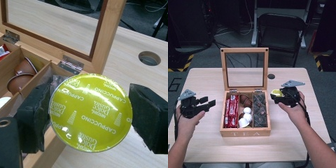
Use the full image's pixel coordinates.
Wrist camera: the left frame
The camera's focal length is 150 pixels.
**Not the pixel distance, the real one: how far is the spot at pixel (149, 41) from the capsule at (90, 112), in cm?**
37.4 centimetres.

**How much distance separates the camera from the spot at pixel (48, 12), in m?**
0.235 metres.

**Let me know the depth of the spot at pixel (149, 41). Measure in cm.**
39.6 centimetres.

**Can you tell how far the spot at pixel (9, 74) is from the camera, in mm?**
263 millimetres.

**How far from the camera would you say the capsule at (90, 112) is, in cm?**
8.4 centimetres.

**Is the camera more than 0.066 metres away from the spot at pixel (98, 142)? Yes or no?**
Yes.

